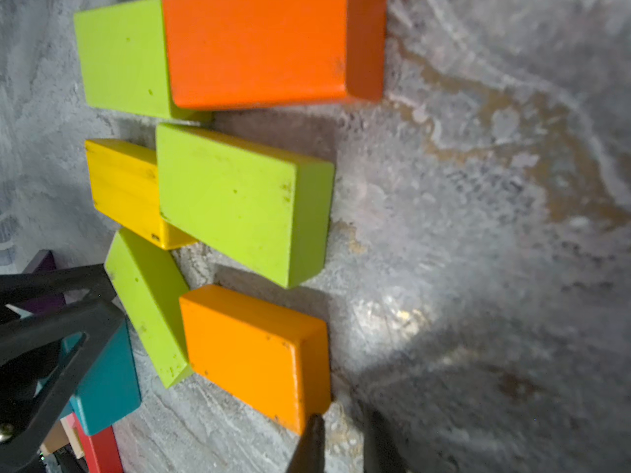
Question: Is the separation between the orange block at (256, 355) and the camera under 0.05 m?
Answer: no

Question: What's farther from the viewpoint: the spot at (354, 392) or the spot at (92, 319)?
Answer: spot at (92, 319)

Question: Please verify whether the lens is less than 0.033 m from the spot at (463, 110).
Answer: no

Question: Is it the spot at (306, 302) or the spot at (348, 64) that's farther from the camera?
Answer: spot at (306, 302)

Question: is the spot at (450, 441) nearer to camera compared to the spot at (167, 167)
Answer: yes

Question: What's the distance between the orange block at (256, 355) and the spot at (92, 319)? Measure in m. Number only.
Answer: 0.119

